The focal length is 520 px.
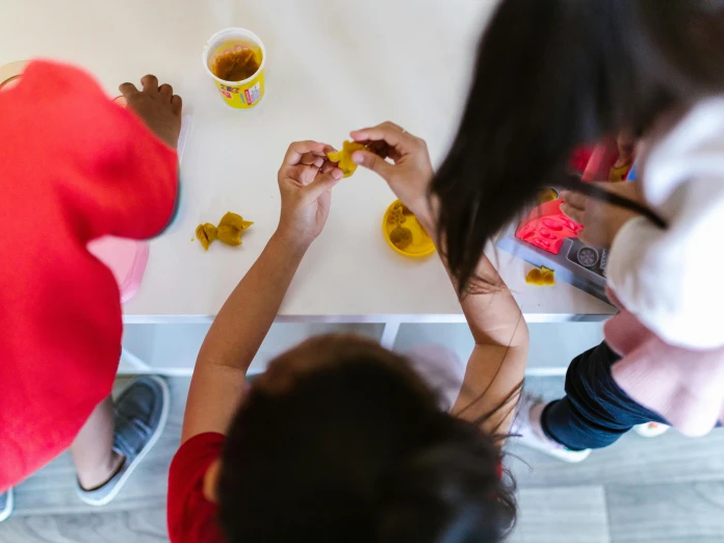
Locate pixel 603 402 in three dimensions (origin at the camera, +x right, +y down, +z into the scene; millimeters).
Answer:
(343, 185, 743)

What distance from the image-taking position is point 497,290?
61 cm

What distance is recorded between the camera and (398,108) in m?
0.71

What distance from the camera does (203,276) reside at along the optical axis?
25.8 inches

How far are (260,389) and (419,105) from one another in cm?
48

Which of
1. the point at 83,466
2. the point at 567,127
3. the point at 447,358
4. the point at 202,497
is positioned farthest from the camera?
the point at 83,466

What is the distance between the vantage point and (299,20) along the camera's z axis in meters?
0.75

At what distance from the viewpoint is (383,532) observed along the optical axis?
31 cm

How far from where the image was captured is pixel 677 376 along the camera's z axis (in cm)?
59

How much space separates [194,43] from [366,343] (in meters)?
0.56

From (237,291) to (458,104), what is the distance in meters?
0.39

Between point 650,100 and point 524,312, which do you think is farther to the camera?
point 524,312

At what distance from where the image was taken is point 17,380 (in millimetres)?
519

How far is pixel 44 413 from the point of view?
56 centimetres

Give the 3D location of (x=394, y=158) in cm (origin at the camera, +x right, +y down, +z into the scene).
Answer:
(4, -14, 63)

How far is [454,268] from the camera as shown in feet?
1.79

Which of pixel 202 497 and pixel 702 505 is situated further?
pixel 702 505

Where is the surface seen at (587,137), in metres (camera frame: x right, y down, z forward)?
(0.19, -0.11, 0.43)

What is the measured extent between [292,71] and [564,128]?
1.43 ft

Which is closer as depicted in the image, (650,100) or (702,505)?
(650,100)

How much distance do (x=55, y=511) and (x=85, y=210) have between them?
88 centimetres

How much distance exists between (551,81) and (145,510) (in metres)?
1.09

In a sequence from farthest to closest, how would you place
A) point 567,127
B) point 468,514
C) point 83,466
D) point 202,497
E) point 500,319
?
point 83,466
point 500,319
point 202,497
point 567,127
point 468,514
